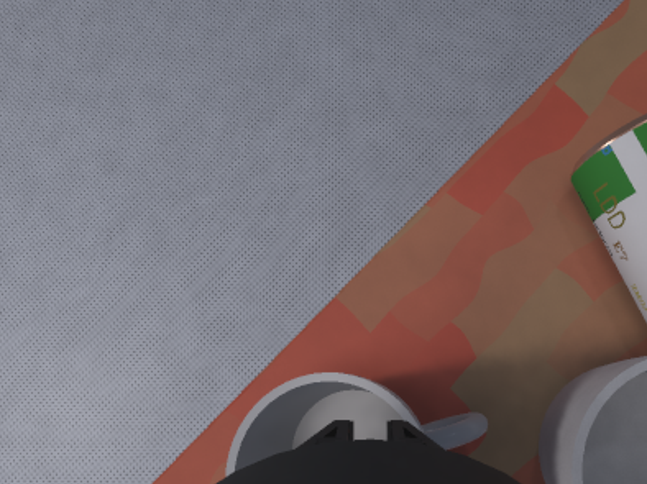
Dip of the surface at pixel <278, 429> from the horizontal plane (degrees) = 86
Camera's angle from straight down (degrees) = 18
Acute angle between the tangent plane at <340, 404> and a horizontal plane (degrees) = 0
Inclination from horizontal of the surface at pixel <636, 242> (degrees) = 62
